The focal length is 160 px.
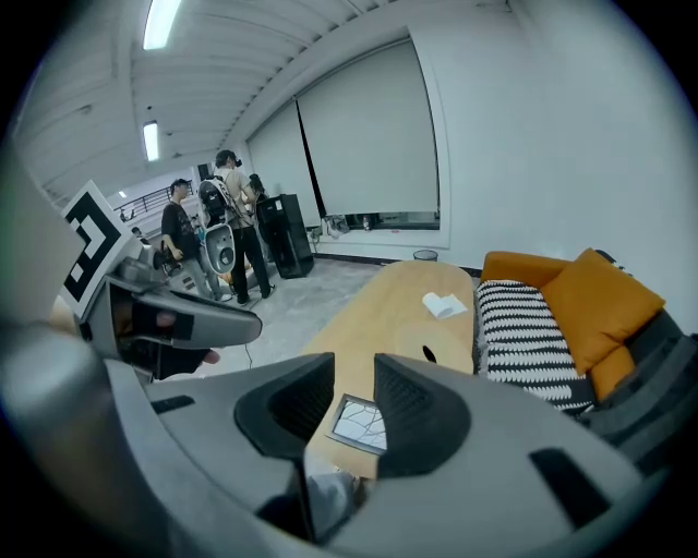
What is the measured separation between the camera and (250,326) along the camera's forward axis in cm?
12.1

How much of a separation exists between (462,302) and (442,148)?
132.0 centimetres

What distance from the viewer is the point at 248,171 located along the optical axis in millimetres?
2913

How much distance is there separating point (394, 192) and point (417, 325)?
1.650 m

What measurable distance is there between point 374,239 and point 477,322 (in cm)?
146.8

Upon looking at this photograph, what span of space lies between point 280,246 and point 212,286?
0.992 m

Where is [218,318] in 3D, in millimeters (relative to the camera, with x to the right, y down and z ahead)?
(-97, 32, 97)

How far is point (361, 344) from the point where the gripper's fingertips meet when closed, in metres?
0.429

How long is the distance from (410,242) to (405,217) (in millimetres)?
516

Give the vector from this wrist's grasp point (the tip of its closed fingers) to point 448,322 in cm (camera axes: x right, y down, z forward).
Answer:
(33.7, 10.8, 39.4)

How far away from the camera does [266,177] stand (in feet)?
9.230

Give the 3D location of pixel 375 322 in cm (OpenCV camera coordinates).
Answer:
(8.5, 17.2, 57.8)

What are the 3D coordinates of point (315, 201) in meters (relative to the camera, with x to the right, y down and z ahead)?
(-0.572, -1.160, 2.401)

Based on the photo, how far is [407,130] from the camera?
1242 mm

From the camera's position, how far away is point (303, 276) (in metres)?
2.137

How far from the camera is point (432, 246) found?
1522mm

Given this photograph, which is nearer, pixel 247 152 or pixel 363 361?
pixel 363 361

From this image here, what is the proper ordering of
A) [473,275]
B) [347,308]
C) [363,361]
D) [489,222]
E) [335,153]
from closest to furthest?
[363,361], [347,308], [489,222], [473,275], [335,153]

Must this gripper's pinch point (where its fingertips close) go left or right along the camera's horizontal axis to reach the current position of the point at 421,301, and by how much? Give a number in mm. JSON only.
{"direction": "right", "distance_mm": 287}

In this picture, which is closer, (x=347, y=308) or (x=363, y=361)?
(x=363, y=361)

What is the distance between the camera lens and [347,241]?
214.8 centimetres

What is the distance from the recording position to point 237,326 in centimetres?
11.0

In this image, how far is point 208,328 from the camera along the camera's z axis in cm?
9.0

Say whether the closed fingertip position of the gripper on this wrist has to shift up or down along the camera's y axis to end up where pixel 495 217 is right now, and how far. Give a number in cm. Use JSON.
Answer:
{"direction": "up", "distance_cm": 52.9}

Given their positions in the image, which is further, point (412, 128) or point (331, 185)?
point (331, 185)

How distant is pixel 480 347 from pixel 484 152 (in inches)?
55.29

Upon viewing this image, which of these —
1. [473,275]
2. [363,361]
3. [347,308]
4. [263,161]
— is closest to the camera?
[363,361]
